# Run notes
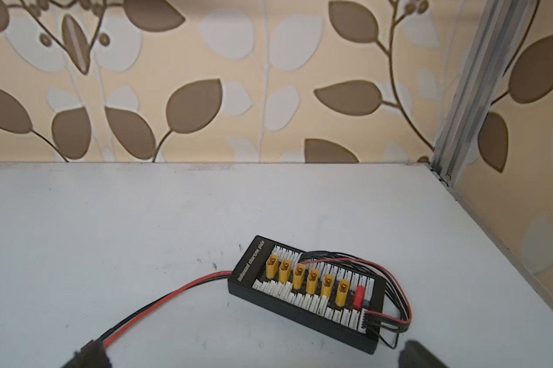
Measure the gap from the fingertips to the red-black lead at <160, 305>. 0.211m
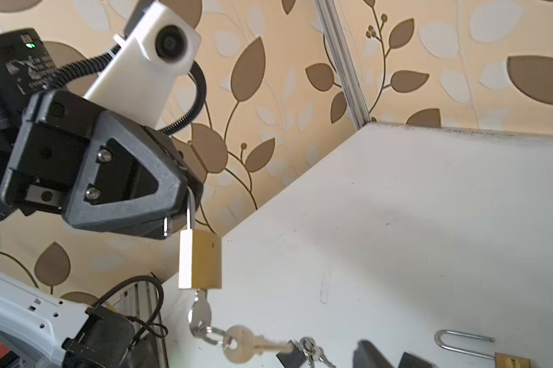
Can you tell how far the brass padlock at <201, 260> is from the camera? 0.130m
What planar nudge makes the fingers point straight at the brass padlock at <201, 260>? 0.022m left, 0.003m up
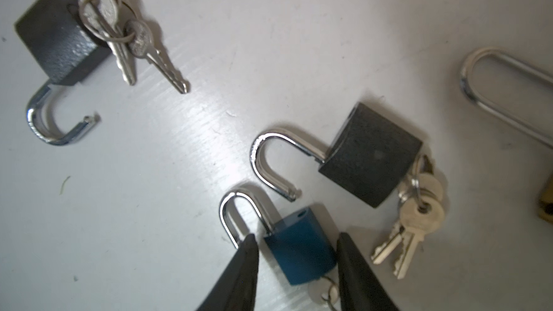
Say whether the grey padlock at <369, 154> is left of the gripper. nope
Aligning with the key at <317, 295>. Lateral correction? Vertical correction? 0.010m right, 0.025m down
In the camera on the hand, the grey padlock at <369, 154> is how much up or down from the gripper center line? 0.042m up
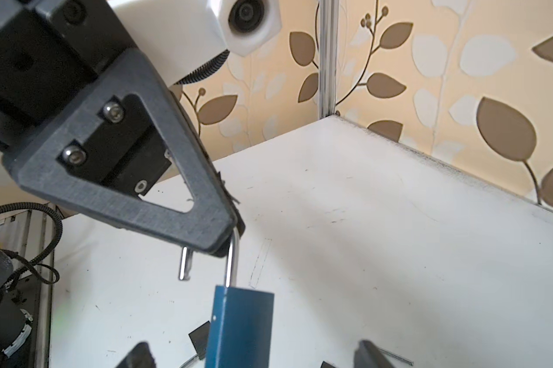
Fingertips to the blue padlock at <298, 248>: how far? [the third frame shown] 0.005m
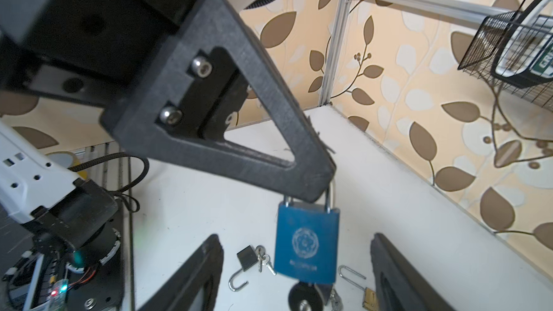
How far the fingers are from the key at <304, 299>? 0.019m
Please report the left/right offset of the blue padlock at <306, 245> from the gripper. 0.004m right
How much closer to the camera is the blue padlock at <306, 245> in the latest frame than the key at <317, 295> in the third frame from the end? 0.023m
